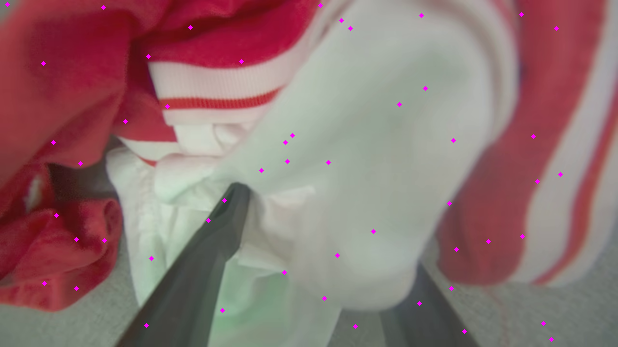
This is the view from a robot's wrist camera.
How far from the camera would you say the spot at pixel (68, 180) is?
Approx. 11.0 centimetres
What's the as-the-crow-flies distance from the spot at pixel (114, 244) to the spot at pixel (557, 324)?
Approx. 21.8 centimetres
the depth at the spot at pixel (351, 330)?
Approx. 10.6 centimetres
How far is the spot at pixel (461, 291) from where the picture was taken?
Approx. 10.4 centimetres
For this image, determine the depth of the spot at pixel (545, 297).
Approx. 10.3 centimetres
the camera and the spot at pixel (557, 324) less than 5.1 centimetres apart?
No
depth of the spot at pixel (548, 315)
Approx. 10.3 centimetres
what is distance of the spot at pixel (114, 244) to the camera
Approx. 11.2 centimetres
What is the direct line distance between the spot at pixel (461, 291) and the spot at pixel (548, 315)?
Approx. 4.6 centimetres
